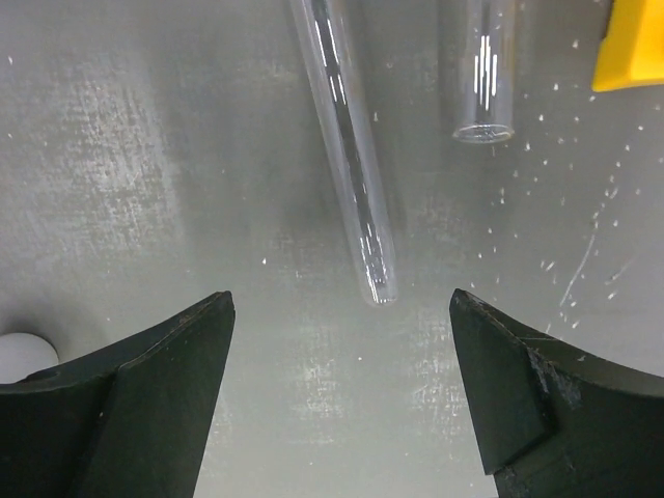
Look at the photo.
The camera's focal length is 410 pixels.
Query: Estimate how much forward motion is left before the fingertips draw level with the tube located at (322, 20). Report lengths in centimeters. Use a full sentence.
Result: The fingertips would draw even with the tube located at (322, 20) after a forward move of 7.1 cm.
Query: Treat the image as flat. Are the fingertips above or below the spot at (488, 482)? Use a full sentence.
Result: The fingertips appear above the spot at (488, 482) in the image.
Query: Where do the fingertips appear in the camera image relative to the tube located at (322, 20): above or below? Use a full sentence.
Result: In the camera image, the fingertips are below the tube located at (322, 20).
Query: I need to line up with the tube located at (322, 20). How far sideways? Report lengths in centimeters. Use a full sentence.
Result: The side-to-side move that centers the gripper on the tube located at (322, 20) is 0.7 cm left.
